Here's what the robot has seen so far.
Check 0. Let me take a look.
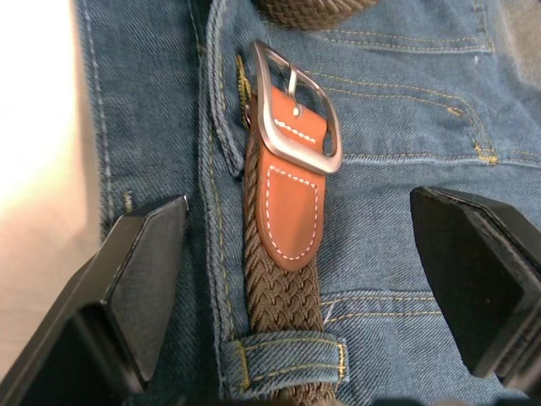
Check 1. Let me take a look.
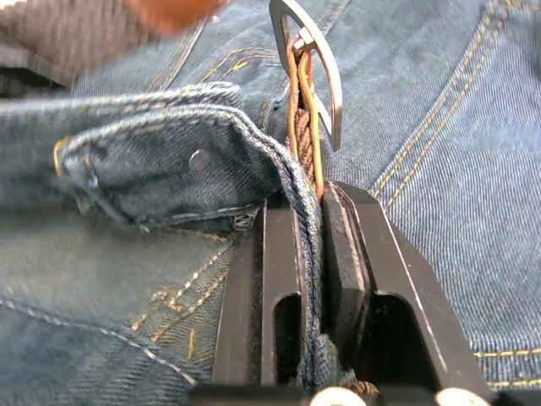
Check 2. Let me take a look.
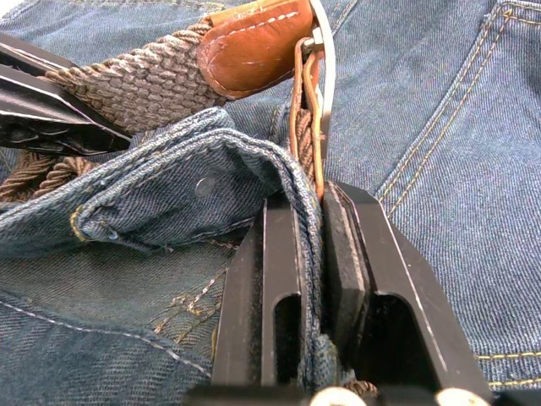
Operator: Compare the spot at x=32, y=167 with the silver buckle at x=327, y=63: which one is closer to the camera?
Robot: the silver buckle at x=327, y=63
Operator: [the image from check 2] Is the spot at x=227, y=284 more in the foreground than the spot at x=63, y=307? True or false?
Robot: true
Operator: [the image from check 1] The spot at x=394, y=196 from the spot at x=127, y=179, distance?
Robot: about 3.1 in
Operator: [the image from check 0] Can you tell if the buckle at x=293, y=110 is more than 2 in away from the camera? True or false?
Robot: true
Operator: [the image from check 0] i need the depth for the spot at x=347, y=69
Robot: about 6.1 in
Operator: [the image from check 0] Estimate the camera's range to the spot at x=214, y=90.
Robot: about 4.3 in
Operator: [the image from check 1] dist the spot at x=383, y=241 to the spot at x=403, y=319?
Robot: about 0.6 in
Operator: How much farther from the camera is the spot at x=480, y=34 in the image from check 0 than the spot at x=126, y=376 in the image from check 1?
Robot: 6.0 in
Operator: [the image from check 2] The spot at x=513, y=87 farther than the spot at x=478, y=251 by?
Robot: about 1.6 in
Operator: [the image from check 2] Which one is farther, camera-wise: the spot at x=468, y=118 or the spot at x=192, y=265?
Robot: the spot at x=468, y=118
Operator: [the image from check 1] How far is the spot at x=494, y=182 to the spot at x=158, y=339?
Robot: about 4.2 in
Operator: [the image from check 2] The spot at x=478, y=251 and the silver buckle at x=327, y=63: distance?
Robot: about 2.7 in
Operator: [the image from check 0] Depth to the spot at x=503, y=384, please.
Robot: about 2.6 in
